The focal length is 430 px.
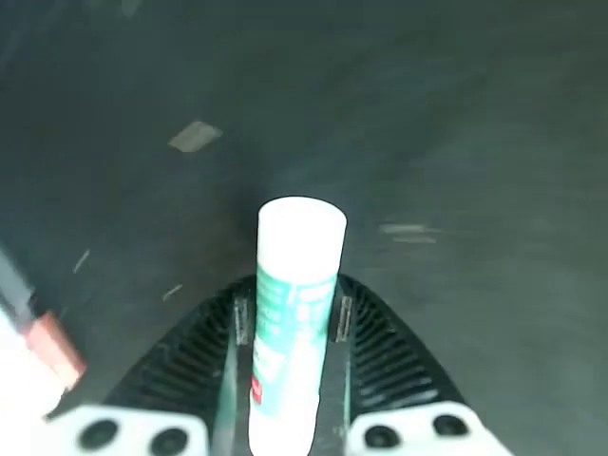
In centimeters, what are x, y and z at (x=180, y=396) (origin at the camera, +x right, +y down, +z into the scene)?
(-2.8, 3.4, 8.8)

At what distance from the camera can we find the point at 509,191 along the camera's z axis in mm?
136

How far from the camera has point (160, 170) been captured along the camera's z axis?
13.8 cm

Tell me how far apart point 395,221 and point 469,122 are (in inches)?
1.49

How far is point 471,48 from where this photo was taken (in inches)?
4.51

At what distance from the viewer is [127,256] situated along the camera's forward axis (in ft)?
0.51

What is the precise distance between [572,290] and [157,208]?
0.488 ft

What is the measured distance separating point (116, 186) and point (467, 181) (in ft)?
0.37

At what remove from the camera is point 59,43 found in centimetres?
12.1

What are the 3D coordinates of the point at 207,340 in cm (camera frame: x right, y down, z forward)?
(-2.6, 2.7, 10.3)

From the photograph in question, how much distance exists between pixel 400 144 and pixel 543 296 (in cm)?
8.0

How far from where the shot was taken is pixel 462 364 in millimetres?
171

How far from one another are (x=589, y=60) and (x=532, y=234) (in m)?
0.05

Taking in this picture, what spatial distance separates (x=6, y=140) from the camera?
0.14m

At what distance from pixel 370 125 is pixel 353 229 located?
35mm

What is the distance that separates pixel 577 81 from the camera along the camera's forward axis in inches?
4.63

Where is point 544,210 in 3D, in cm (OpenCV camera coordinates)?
(7.3, -0.6, 13.7)

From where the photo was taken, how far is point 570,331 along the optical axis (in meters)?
0.16
